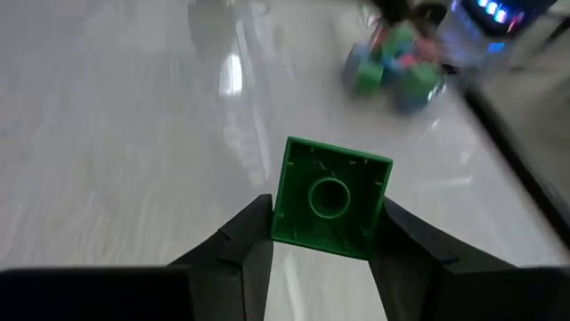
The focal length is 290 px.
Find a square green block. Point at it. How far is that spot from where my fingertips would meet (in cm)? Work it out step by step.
Where the fingertips would meet: at (313, 211), depth ≈ 10.9 cm
Square green block: at (329, 198), depth ≈ 9.6 cm
Ahead = object depth − fingertip depth = 9.6 − 10.9 = -1.3 cm
Right of the fingertips ≈ 0.4 cm
Down from the fingertips ≈ -0.6 cm
Straight-line distance = √(ahead² + right² + down²) = √((-1.3)² + 0.4² + (-0.6)²) = 1.5 cm
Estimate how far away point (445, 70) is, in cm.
47.4
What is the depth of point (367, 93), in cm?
39.2
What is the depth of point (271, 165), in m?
0.299
